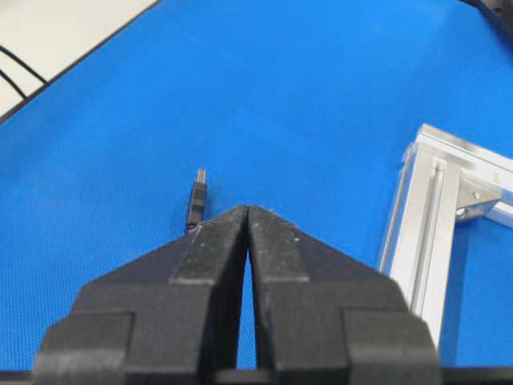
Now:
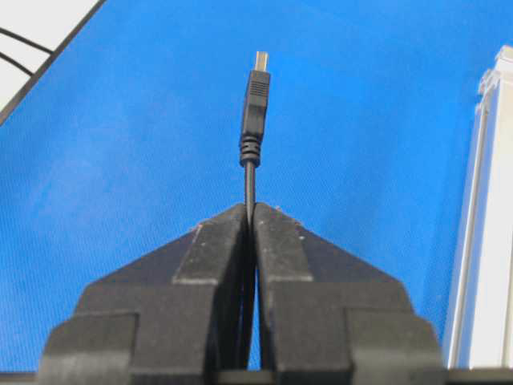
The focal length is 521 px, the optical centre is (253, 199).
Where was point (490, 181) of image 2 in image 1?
[402, 223]
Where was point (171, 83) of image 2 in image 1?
[147, 118]
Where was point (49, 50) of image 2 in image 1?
[43, 79]
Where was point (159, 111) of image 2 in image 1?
[133, 139]
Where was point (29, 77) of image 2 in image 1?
[21, 99]
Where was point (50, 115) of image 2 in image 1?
[37, 129]
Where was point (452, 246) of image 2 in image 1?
hidden
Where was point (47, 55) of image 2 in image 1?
[41, 83]
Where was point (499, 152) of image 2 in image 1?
[411, 202]
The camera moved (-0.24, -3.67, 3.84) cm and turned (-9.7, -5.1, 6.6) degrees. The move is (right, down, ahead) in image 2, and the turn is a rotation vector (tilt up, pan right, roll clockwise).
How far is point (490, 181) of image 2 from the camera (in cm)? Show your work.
In image 1: (402, 223)
Lens distortion: small
Corrected for the turn = (402, 223) rotated by (9.7, 5.1, -6.6) degrees = (452, 113)
Parallax in y = 113 - 181 = -68 px
Pixels from centre = 113 - 199 = -86 px
Depth = (focal length × move down - pixels from centre × move ahead) / parallax = (521 × (-3.67) - (-86) × 3.84) / (-68) = (-1912.07 - (-330.24)) / (-68) = -1581.83 / (-68) = 23.3 cm
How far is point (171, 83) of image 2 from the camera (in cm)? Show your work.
In image 1: (147, 118)
Lens distortion: small
Corrected for the turn = (147, 118) rotated by (9.7, 5.1, -6.6) degrees = (177, 37)
Parallax in y = 37 - 83 = -46 px
Pixels from centre = 37 - 199 = -162 px
Depth = (focal length × move down - pixels from centre × move ahead) / parallax = (521 × (-3.67) - (-162) × 3.84) / (-46) = (-1912.07 - (-622.08)) / (-46) = -1289.99 / (-46) = 28.0 cm
